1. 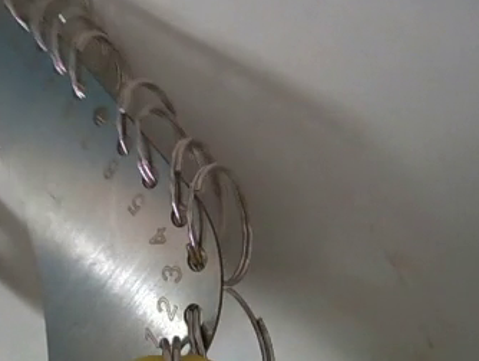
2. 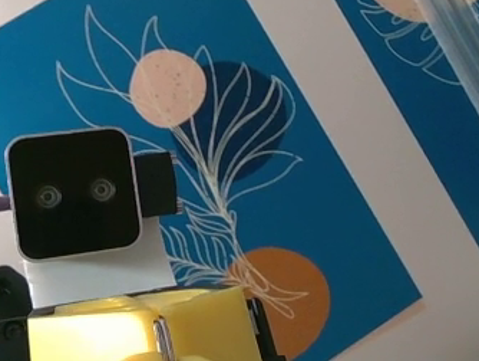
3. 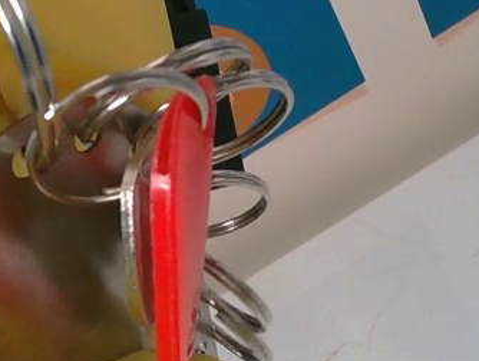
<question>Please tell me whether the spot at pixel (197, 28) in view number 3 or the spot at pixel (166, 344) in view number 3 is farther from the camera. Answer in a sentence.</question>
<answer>The spot at pixel (197, 28) in view number 3 is deeper.</answer>
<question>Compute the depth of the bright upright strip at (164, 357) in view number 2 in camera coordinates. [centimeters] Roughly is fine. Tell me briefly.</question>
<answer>Roughly 9 centimeters from the viewpoint.</answer>
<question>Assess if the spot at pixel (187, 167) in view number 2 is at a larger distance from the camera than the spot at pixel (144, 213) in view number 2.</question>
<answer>Yes</answer>
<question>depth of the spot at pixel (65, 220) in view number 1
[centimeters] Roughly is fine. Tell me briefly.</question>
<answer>13 centimeters.</answer>
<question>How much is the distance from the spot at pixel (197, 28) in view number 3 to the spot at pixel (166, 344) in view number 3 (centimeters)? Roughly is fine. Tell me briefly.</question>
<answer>Straight line: 9 centimeters.</answer>
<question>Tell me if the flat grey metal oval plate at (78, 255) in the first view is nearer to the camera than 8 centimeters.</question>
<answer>No</answer>
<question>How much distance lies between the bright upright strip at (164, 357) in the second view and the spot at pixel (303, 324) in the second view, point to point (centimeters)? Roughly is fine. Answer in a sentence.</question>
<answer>It's about 72 centimeters.</answer>
